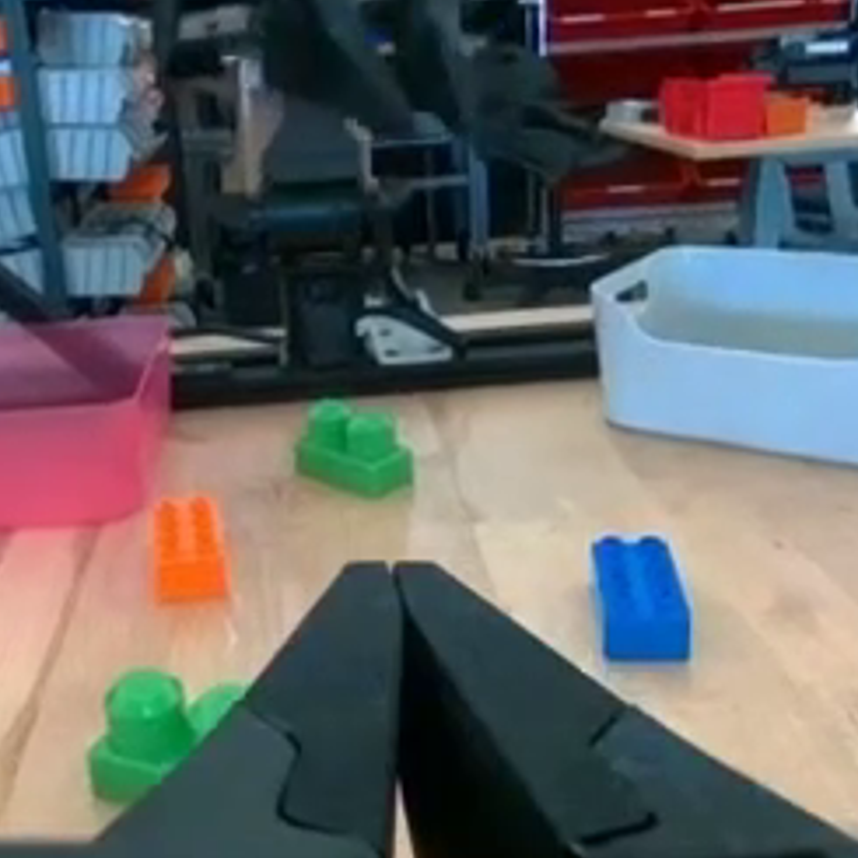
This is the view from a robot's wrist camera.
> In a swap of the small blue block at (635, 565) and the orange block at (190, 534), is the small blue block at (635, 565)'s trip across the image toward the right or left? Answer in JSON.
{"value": "left"}
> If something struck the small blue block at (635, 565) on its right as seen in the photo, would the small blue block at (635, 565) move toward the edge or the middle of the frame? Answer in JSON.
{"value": "the middle"}
